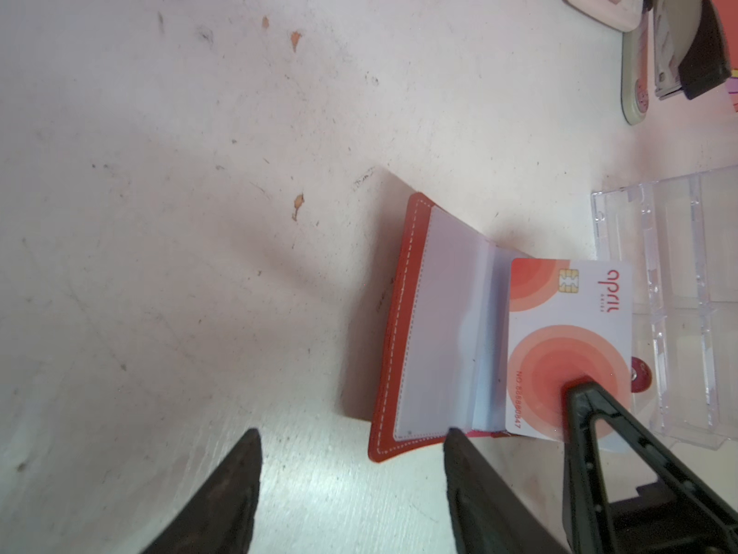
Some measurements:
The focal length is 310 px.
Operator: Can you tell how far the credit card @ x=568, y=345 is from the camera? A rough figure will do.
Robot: I'd estimate 161 mm.
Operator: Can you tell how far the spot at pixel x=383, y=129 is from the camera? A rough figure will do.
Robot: I'd estimate 148 mm.
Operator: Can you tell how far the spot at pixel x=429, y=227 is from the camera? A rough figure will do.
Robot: I'd estimate 137 mm.
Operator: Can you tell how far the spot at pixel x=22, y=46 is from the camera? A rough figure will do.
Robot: I'd estimate 81 mm.
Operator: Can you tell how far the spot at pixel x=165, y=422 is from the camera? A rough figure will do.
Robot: I'd estimate 100 mm.
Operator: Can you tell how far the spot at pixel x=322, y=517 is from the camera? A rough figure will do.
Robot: I'd estimate 131 mm.
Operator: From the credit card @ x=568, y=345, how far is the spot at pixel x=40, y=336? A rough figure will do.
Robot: About 209 mm.
